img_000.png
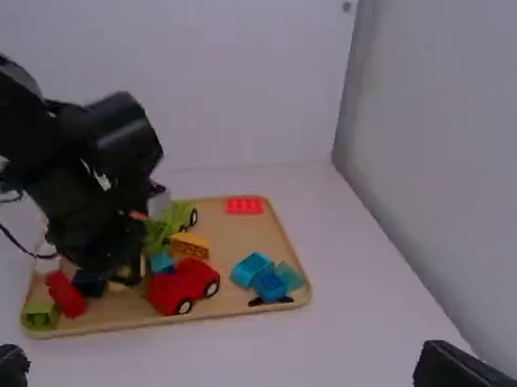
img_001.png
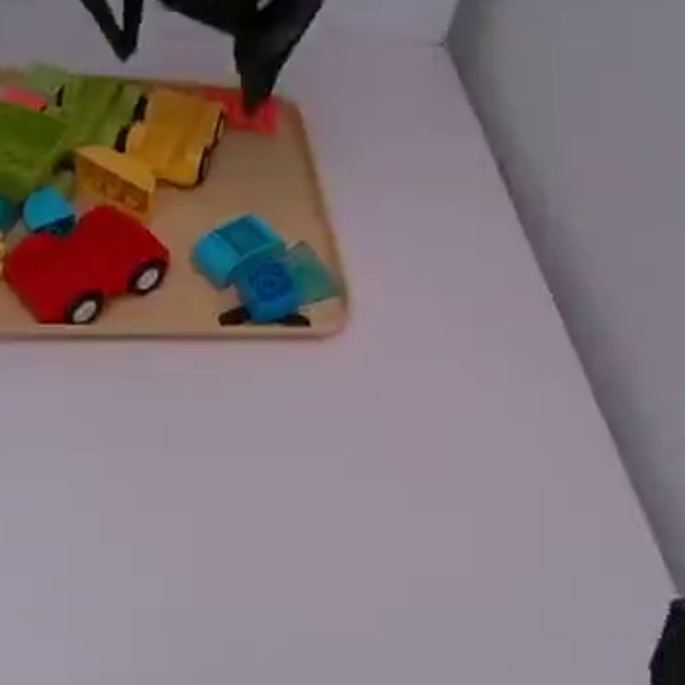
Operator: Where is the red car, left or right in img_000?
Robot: left
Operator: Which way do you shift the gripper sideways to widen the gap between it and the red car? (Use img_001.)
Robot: right
